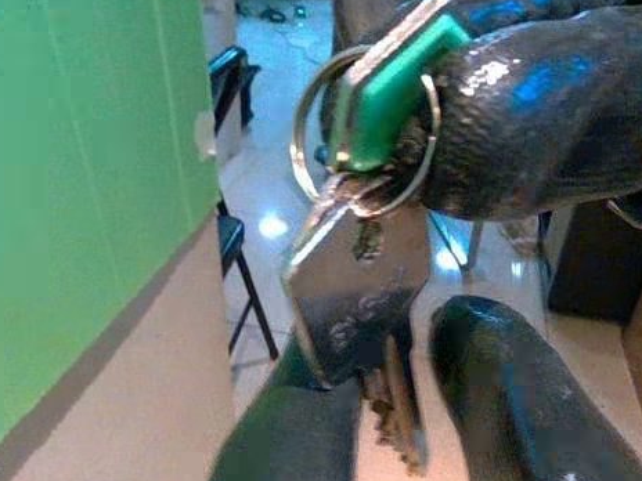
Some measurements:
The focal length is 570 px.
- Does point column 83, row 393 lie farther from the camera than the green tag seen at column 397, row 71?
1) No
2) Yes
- 2)
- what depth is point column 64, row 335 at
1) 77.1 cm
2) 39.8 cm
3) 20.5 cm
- 2)
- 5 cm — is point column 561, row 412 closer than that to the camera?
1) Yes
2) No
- 2)
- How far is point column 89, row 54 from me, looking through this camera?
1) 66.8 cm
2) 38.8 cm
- 2)
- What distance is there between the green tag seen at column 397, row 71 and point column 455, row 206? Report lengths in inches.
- 0.7 in
